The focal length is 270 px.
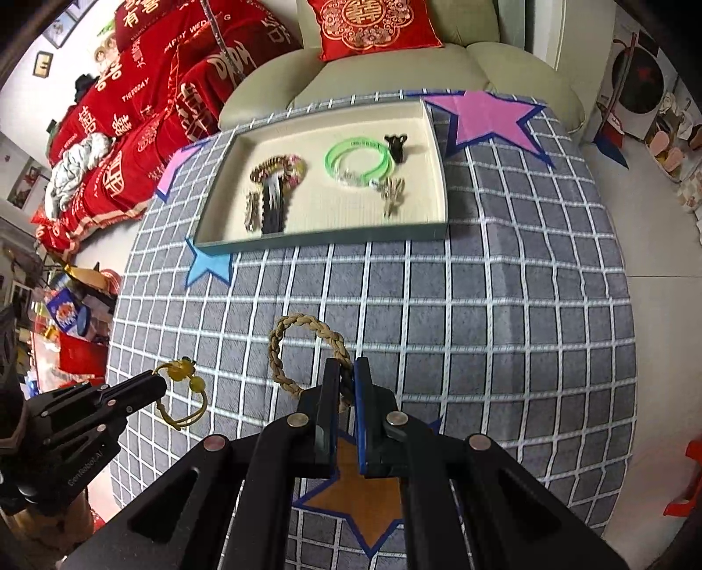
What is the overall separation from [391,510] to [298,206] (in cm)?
33.8

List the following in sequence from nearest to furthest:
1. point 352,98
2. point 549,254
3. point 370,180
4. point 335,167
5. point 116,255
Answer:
point 549,254 < point 370,180 < point 335,167 < point 352,98 < point 116,255

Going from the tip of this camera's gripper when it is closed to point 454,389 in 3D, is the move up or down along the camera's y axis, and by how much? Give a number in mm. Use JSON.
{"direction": "down", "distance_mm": 41}

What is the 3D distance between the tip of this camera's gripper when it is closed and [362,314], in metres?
0.124

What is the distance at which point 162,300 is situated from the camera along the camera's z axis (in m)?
0.330

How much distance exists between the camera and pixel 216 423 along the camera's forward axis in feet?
0.837

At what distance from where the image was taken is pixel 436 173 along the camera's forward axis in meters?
0.260

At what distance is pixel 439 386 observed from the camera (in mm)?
214

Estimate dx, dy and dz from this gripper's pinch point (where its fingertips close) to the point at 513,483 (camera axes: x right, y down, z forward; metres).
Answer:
(0.043, 0.011, -0.082)

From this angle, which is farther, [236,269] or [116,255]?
[116,255]

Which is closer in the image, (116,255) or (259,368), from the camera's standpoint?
(259,368)

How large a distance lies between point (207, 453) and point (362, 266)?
226 mm

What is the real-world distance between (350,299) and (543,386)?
20.4cm

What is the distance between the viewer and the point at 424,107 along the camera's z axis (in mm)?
271

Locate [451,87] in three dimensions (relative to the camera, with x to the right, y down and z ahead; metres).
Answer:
(0.241, -0.476, 0.431)

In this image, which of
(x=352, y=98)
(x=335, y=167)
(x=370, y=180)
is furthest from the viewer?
(x=352, y=98)

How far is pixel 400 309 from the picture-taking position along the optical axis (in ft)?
0.797

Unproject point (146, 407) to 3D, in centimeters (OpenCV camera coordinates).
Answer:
(-28.4, 15.5, 28.9)

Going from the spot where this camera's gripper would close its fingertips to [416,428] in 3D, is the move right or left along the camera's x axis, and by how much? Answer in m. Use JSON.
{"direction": "right", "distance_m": 0.020}

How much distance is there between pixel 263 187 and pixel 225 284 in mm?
131

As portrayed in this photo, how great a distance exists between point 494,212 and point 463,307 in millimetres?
113

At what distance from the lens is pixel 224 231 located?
0.328 metres

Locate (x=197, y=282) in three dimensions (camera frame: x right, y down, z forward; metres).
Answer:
(-0.194, -0.022, 0.319)

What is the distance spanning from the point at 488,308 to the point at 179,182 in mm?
541

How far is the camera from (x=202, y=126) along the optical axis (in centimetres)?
72.3

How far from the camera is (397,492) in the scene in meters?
0.193

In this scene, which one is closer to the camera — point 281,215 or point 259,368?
point 259,368
